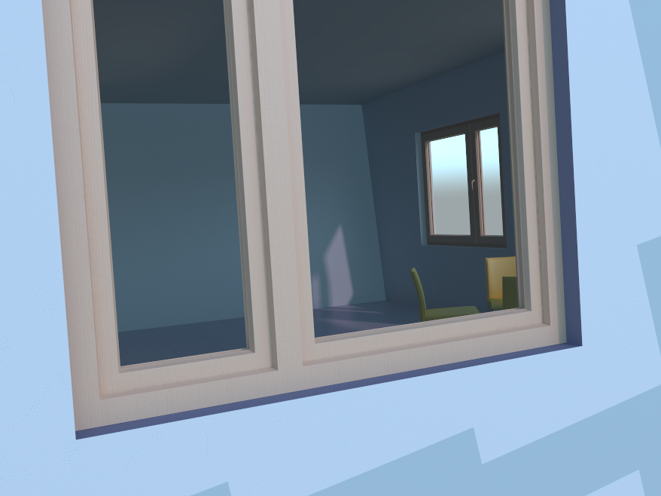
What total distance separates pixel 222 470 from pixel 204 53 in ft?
14.3

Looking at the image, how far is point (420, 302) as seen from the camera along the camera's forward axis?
4828mm

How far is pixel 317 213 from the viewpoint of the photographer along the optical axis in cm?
816

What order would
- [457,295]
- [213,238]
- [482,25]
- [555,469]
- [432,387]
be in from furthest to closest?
[213,238] > [457,295] > [482,25] > [555,469] > [432,387]

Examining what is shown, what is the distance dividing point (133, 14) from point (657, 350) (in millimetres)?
3580

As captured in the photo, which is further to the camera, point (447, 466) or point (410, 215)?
point (410, 215)

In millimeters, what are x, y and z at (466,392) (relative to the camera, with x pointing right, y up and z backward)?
(385, -408, -1902)

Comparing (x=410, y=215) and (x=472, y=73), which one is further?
(x=410, y=215)

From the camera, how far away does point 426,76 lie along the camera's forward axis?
694cm

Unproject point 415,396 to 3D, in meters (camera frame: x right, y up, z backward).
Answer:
(0.23, -0.41, -1.84)

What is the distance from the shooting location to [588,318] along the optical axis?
208 centimetres

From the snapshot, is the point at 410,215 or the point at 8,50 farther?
the point at 410,215

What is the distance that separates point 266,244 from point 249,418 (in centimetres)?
44

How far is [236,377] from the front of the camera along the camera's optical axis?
169 cm

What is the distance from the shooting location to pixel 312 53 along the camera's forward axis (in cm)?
558

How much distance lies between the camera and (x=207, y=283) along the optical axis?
7.59 metres

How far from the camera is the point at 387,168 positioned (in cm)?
810

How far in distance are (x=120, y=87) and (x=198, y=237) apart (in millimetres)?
1888

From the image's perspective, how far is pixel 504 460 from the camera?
197 centimetres

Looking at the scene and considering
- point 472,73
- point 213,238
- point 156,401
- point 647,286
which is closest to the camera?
point 156,401

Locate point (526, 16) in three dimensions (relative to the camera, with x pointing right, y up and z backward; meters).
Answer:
(0.61, 0.72, -2.07)

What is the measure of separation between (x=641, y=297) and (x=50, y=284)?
177 cm

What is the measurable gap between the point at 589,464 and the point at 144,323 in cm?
598
